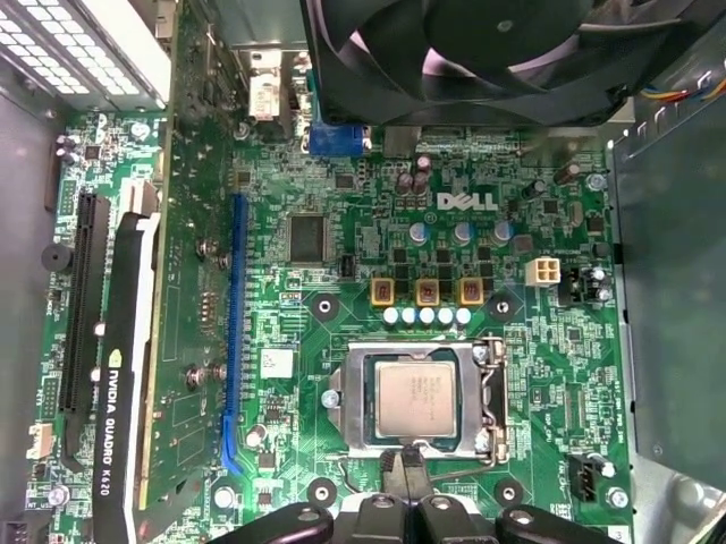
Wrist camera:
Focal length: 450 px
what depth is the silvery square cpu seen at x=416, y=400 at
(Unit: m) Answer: 0.178 m
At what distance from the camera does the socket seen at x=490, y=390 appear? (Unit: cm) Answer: 18.3 cm
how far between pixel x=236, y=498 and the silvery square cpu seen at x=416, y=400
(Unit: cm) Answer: 8.2 cm
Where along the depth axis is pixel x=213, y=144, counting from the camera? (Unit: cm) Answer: 15.8 cm
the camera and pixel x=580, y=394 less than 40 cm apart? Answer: yes
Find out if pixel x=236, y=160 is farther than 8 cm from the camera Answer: yes
